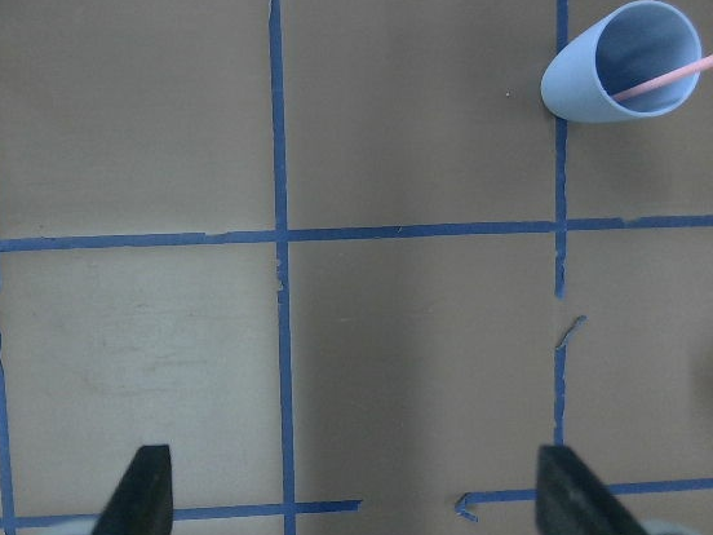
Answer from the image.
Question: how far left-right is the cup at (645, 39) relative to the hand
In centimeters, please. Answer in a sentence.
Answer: I need to move sideways to line up with the cup at (645, 39), and the move is 23.8 cm right.

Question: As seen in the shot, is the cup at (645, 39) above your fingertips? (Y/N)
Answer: Y.

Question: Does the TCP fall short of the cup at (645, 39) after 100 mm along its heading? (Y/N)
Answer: Y

